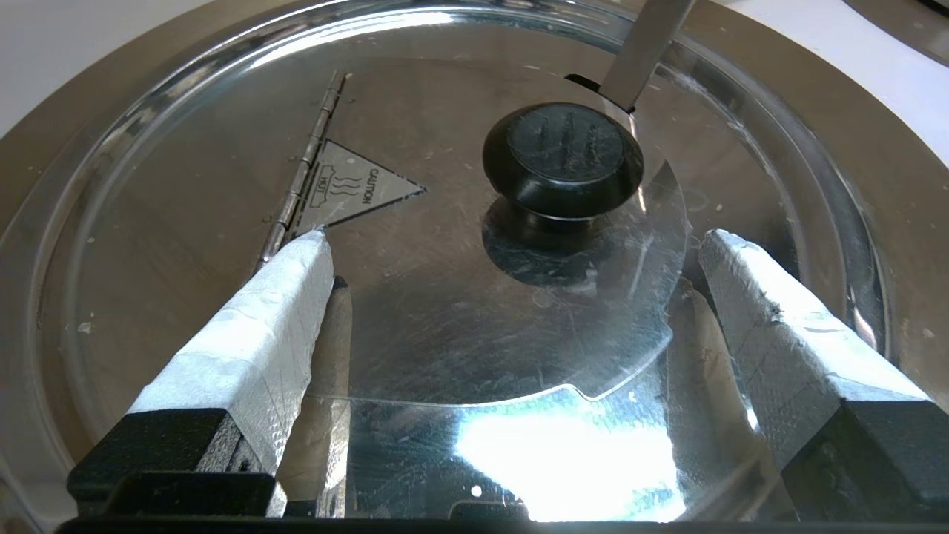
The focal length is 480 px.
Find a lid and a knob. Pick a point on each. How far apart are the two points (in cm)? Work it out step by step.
Lid: at (460, 327), depth ≈ 12.6 cm
Knob: at (563, 159), depth ≈ 12.7 cm
Offset across the image ≈ 5.2 cm
Depth offset = 12.7 - 12.6 = 0.1 cm
Straight-line distance = sqrt(offset across the image^2 + depth offset^2) = sqrt(5.2^2 + 0.1^2) = 5.2 cm
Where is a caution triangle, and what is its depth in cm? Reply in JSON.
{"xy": [356, 188], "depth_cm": 15.3}
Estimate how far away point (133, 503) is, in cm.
6.1
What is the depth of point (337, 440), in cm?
11.2
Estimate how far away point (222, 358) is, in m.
0.082
